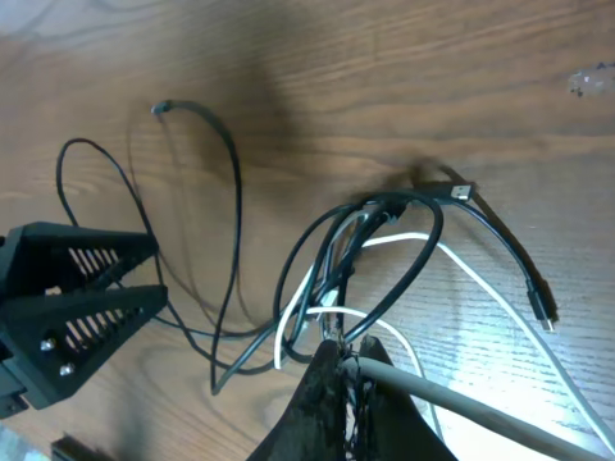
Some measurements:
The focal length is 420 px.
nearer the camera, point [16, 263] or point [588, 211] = point [588, 211]
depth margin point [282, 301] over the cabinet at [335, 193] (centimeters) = Not in frame
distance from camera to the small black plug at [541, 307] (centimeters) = 24.0
